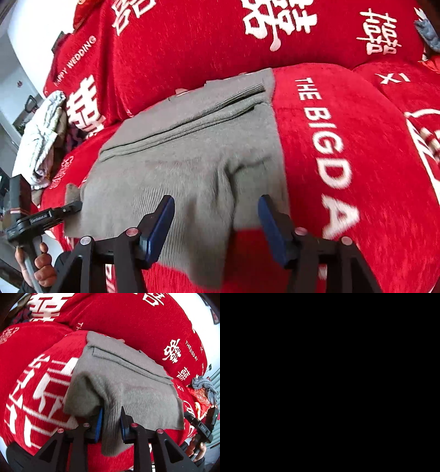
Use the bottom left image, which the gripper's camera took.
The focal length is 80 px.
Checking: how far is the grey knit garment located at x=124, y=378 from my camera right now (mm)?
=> It's roughly 196 mm from the lens.
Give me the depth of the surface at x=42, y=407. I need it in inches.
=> The surface at x=42, y=407 sits about 3.9 in away.
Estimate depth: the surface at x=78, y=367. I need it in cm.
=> 15.5 cm from the camera.
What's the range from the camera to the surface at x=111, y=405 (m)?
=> It's roughly 0.106 m from the lens.
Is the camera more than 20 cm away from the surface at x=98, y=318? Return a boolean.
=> True
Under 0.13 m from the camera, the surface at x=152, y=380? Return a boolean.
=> False
